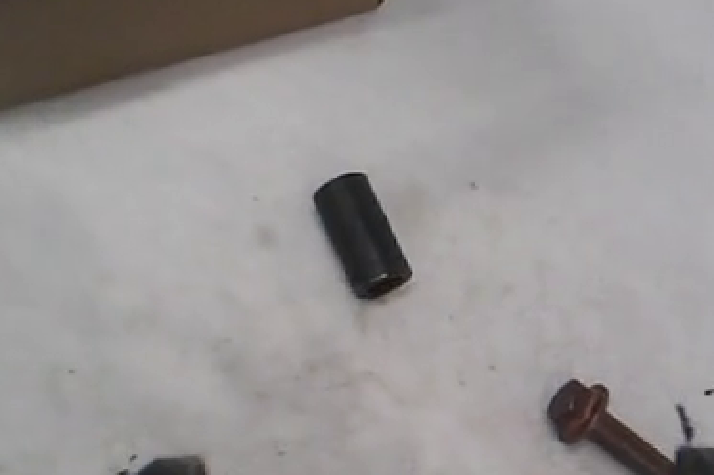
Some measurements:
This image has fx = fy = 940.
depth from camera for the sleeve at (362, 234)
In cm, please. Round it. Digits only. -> 27
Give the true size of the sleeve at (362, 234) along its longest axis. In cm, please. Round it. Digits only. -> 4
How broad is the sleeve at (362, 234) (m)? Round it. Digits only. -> 0.02
